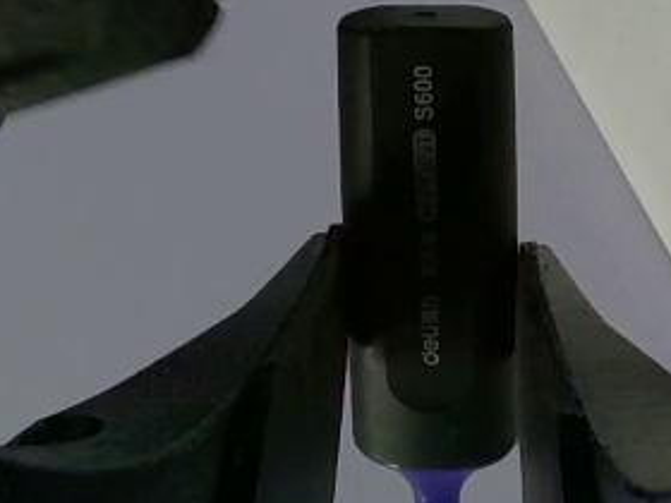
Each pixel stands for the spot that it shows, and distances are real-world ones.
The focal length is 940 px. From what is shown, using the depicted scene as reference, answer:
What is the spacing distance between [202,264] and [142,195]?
0.220 feet

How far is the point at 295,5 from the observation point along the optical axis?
2.317 feet

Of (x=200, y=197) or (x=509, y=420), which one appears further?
(x=200, y=197)

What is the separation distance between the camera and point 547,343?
10.1cm

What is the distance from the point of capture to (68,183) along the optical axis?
70.7 centimetres

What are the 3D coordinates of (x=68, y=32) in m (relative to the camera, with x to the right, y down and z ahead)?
(-0.024, -0.020, 0.089)

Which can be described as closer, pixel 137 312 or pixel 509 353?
pixel 509 353

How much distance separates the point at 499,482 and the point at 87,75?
61.7 cm

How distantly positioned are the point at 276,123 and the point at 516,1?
20.4 centimetres

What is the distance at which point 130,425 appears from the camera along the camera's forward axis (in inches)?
3.23

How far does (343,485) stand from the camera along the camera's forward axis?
0.673m

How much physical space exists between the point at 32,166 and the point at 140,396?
65.6cm

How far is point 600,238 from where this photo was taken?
674 millimetres

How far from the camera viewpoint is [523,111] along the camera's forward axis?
685 millimetres

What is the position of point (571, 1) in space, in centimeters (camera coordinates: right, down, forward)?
(15.4, -16.4, 59.1)

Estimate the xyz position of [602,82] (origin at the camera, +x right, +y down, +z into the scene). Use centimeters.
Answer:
(18.2, -11.5, 61.7)

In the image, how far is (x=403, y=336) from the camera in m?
0.136

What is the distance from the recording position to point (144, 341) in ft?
2.274

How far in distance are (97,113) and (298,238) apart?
0.174m

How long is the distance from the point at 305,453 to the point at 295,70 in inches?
24.67
